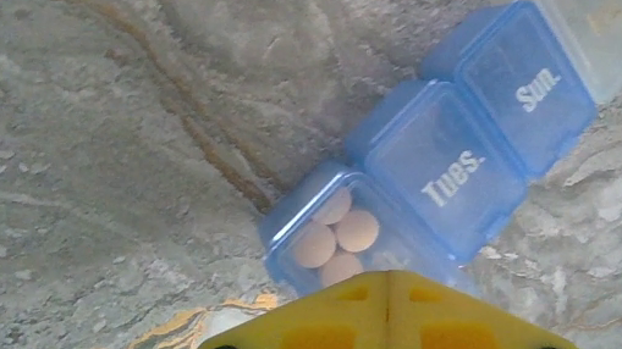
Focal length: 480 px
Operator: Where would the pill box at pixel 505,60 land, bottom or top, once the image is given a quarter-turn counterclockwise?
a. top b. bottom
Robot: a
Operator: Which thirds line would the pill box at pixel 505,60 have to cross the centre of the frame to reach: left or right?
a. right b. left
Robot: b
